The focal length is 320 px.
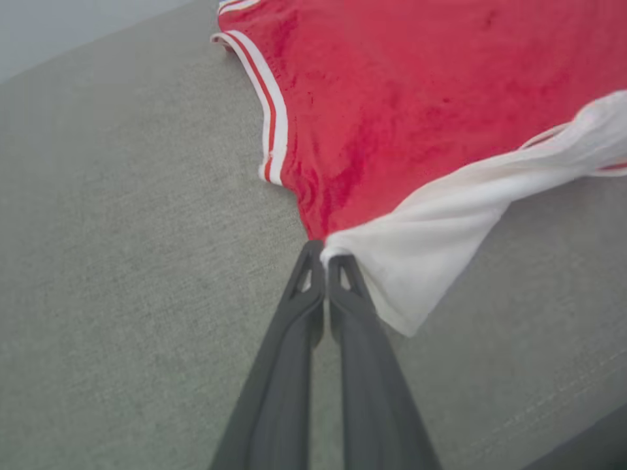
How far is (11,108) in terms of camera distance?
0.32 meters

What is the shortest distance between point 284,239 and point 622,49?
27.2 centimetres

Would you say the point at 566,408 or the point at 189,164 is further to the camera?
the point at 189,164

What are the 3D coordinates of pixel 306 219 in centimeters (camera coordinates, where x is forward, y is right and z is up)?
(18.0, -0.3, 0.9)

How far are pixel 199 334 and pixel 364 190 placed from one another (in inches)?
4.55

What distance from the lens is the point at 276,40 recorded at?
0.24 metres

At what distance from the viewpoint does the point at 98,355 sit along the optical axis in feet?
0.57

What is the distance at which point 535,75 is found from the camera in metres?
0.20

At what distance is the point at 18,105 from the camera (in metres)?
0.32

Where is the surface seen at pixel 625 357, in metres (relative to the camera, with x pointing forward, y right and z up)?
(0.138, 0.152, -0.060)

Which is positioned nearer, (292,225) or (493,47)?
(292,225)

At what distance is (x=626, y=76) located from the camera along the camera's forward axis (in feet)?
0.61

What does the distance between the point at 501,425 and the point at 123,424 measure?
17.6cm

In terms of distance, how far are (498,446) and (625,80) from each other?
0.24 meters

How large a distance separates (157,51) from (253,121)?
15.9 cm

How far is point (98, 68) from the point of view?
311mm

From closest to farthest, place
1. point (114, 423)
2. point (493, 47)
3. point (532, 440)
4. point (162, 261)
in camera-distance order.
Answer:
point (532, 440)
point (114, 423)
point (162, 261)
point (493, 47)

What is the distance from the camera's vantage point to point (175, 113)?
24.5cm

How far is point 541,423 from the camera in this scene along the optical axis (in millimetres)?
135

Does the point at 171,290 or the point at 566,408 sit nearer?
the point at 566,408

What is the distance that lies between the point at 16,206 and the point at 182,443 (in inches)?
8.11

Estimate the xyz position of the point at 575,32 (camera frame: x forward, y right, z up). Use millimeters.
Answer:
(206, 193, 149)

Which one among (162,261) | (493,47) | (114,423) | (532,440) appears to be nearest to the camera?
(532,440)
